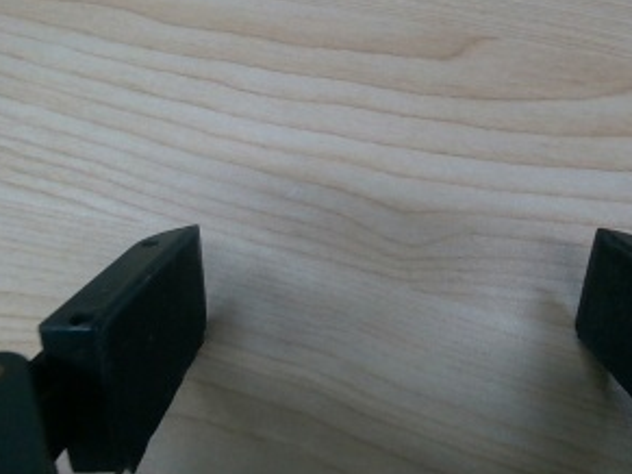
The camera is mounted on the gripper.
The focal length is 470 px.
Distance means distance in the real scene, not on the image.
Give me the direct distance from point (378, 270) to point (296, 375). Round it.
Answer: 3 cm
Under 6 cm from the camera, point (296, 375)?
A: Yes B: No
Answer: B
quick check: point (420, 442) or point (302, 238) closer to cam?
A: point (420, 442) B: point (302, 238)
Answer: A
If you measured straight from point (420, 442) to point (302, 238) with a ruler, what would you get?
A: 5 cm B: 10 cm
Answer: A
Point (333, 244) — depth?
A: 11 cm B: 6 cm
Answer: A
What distance separates point (365, 320) from the camera?
A: 10 cm B: 19 cm
Answer: A
What depth would a depth sensor at the camera report for point (378, 270)?
A: 11 cm B: 6 cm C: 3 cm
Answer: A
